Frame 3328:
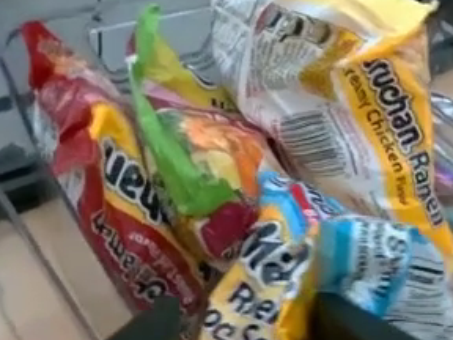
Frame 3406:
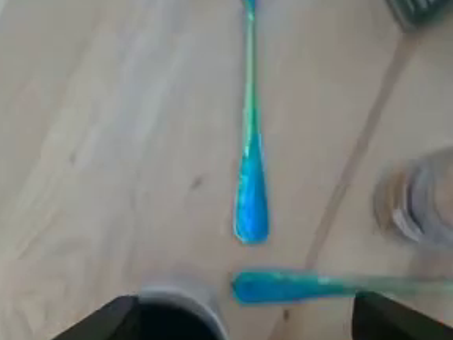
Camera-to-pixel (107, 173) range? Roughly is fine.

Roughly 25 centimetres.

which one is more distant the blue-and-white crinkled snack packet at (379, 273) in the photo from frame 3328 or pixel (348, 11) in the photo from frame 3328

Pixel (348, 11) in the photo from frame 3328 is further.

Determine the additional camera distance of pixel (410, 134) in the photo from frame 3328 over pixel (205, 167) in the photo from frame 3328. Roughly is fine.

Around 4 centimetres deeper.

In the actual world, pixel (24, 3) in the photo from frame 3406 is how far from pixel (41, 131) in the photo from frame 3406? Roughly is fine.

Around 7 centimetres.

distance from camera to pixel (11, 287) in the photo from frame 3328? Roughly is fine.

Pixel (11, 287) in the photo from frame 3328 sits about 24 centimetres away.

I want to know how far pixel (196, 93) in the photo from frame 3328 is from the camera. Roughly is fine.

21 centimetres, roughly.

